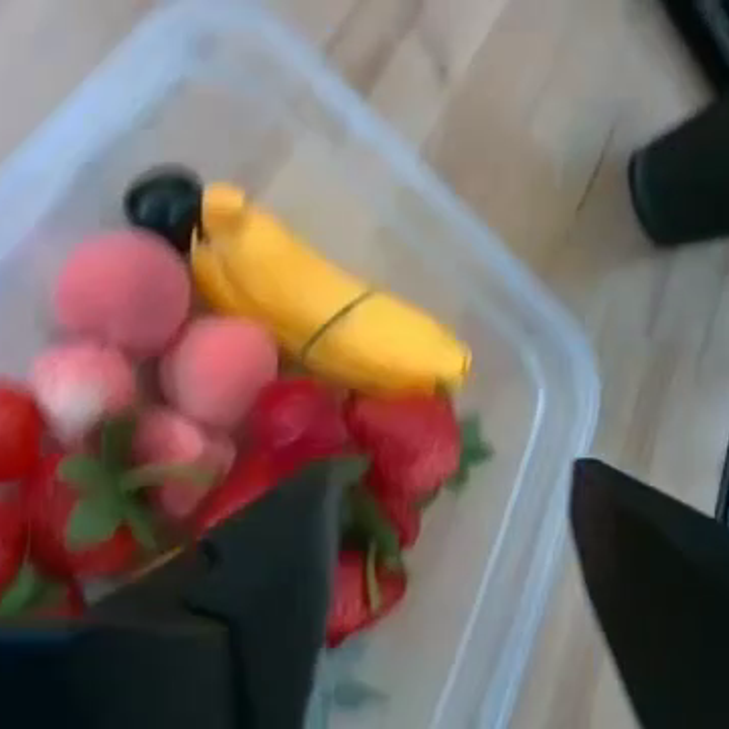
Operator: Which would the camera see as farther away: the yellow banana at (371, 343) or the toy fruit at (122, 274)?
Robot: That would be the yellow banana.
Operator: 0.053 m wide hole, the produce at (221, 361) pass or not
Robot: yes
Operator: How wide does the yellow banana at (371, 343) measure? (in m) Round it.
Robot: Approximately 0.03 m.
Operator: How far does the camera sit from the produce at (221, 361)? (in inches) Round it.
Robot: Approximately 7 in.
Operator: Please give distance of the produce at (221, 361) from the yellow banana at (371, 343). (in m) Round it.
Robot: The distance is about 0.05 m.
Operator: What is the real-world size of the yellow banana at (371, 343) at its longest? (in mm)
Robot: Around 81 mm, longest side.
